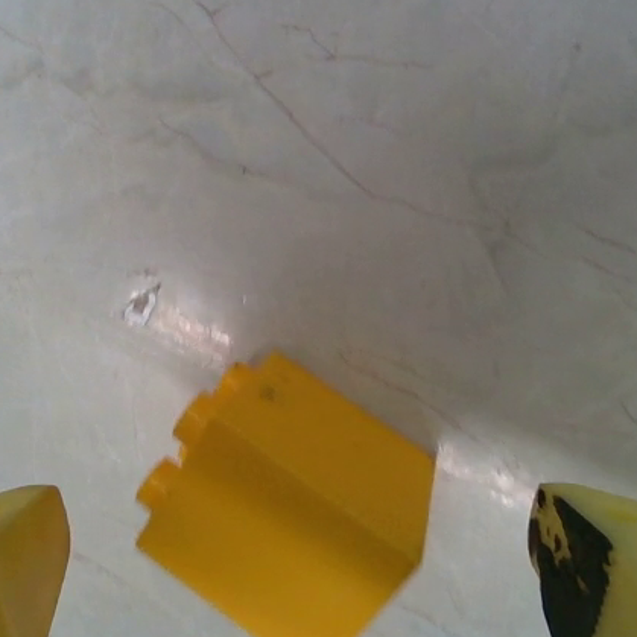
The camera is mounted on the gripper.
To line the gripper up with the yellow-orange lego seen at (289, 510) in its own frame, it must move 0.002 meters up.
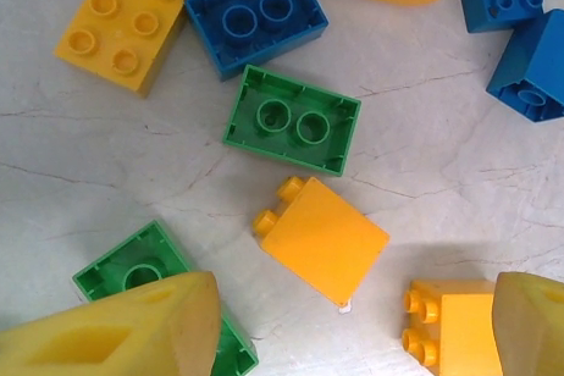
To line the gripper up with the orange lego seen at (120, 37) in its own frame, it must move 0.022 meters up.
